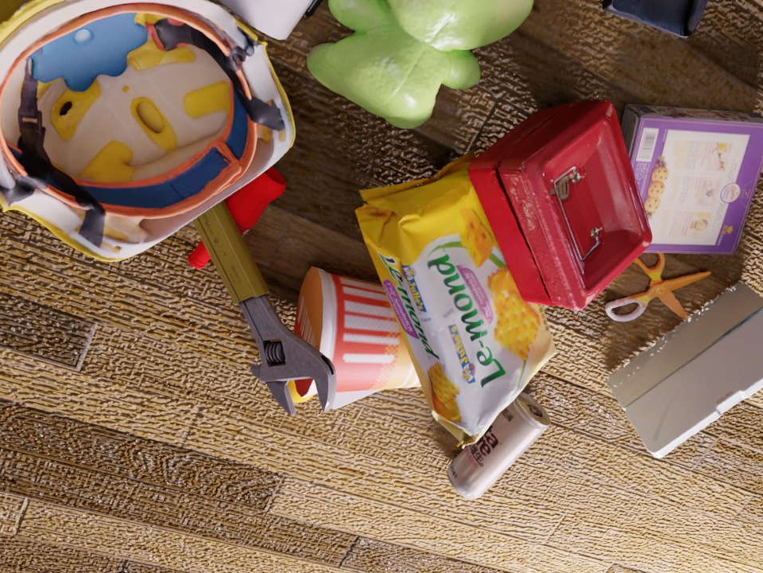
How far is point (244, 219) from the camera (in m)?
0.657
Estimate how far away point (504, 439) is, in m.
0.837
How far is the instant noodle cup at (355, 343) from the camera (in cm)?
72.2
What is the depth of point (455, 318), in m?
0.643
